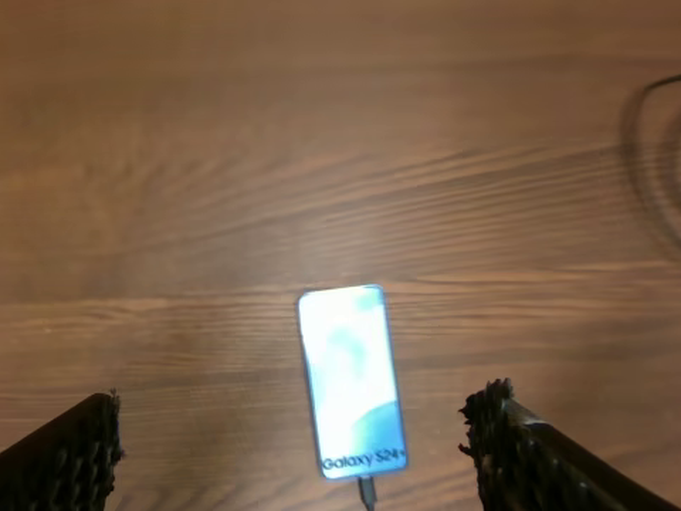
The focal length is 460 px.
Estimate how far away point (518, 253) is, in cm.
43.2
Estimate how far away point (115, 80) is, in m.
0.431
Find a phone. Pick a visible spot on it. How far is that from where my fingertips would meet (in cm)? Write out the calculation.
Where the fingertips would meet: pixel (277, 419), depth ≈ 9.5 cm
Phone: pixel (361, 446), depth ≈ 38.7 cm
Forward = object depth - fingertip depth = 38.7 - 9.5 = 29.2 cm
Right of the fingertips ≈ 6.7 cm
Down from the fingertips ≈ 12.6 cm
Total distance = sqrt(forward^2 + right^2 + down^2) = sqrt(29.2^2 + 6.7^2 + 12.6^2) = 32.5 cm
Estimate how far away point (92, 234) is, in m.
0.408
